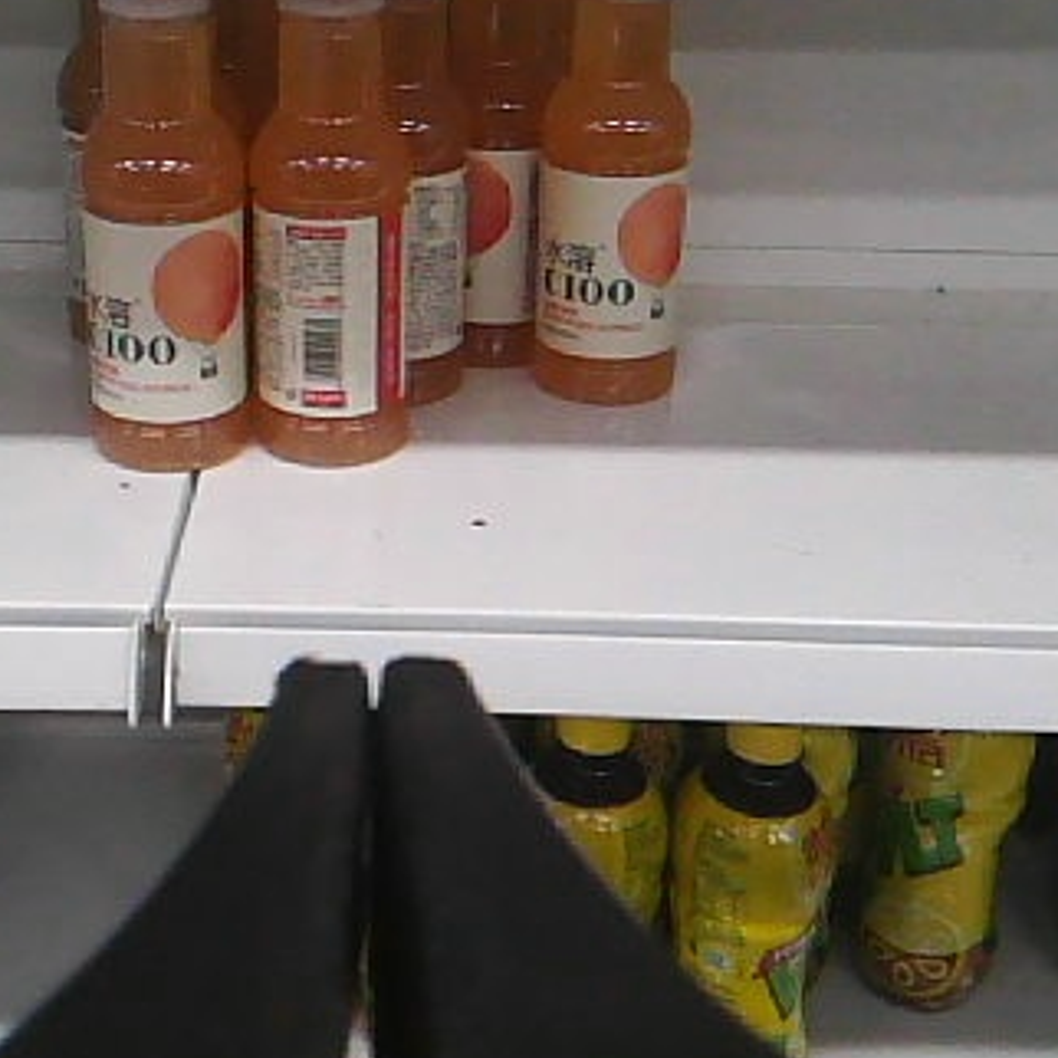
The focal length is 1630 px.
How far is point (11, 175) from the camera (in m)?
0.847
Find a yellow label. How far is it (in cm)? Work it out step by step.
Position in the image: (951, 786)
Opposite edges: (867, 848), (992, 875)
Apparent size = √((992 - 867)² + (875 - 848)²) = 128 px
Actual size ≈ 5.7 cm
Depth = focal length × actual size / apparent size = 1630 × 5.7 / 128 = 72.6 cm
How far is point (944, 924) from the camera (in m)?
0.758
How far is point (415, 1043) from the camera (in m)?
0.083
